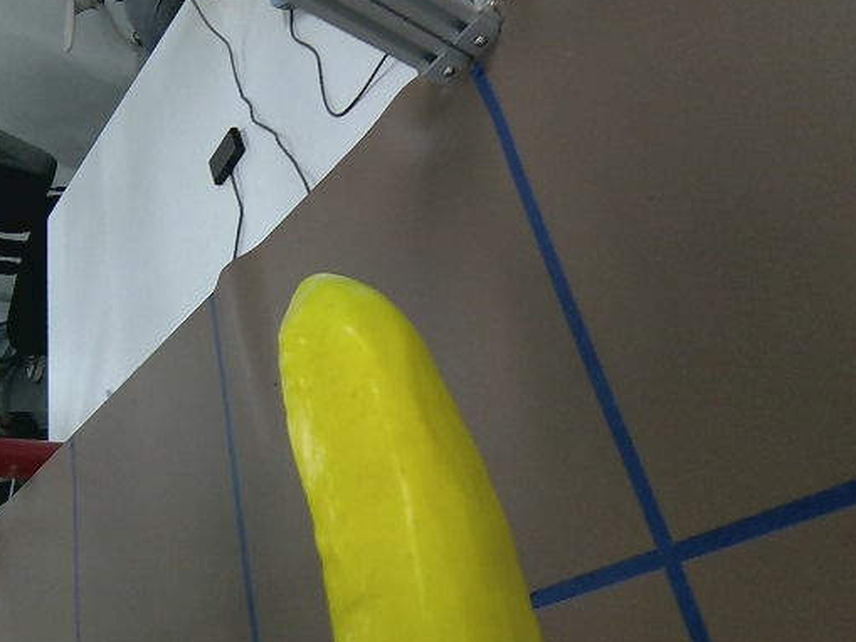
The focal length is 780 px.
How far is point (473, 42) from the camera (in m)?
0.551
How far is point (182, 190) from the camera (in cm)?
117.4
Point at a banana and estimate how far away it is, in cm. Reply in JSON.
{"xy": [436, 626], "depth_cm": 13.8}
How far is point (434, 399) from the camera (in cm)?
17.0
